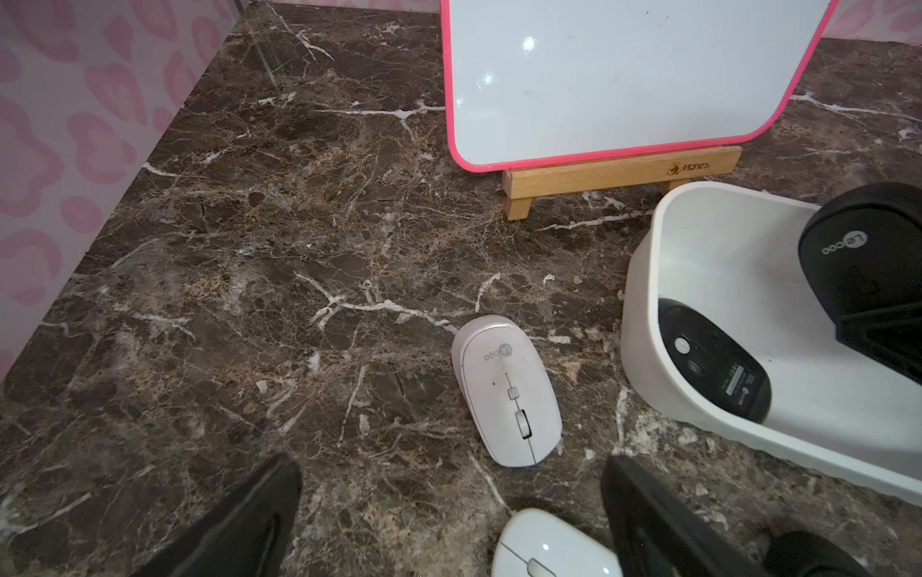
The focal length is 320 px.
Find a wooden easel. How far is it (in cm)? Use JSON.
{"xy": [618, 175], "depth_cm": 25.4}
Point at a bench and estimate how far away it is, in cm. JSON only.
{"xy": [249, 249], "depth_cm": 28.7}
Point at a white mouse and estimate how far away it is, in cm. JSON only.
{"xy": [549, 550], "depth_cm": 18.6}
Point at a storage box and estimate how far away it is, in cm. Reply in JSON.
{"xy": [643, 310], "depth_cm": 20.3}
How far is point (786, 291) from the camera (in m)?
0.266
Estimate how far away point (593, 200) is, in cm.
31.1
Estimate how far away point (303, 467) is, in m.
0.217
